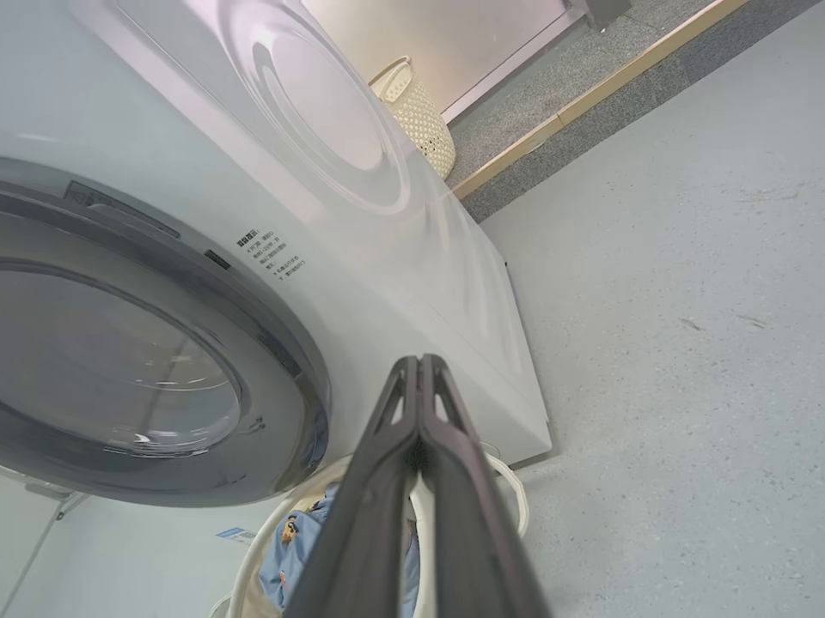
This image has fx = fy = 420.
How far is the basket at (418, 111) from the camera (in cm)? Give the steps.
True span: about 25.4 cm
Opposite edges: (386, 68), (454, 158)
Span in pixels = sqrt((454 - 386)^2 + (158 - 68)^2) = 113 px
Depth = focal length * true span / span in pixels = 420 * 25.4 / 113 = 94.4 cm
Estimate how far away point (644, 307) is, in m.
0.64
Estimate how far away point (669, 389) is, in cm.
54.7
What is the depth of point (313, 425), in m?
0.44
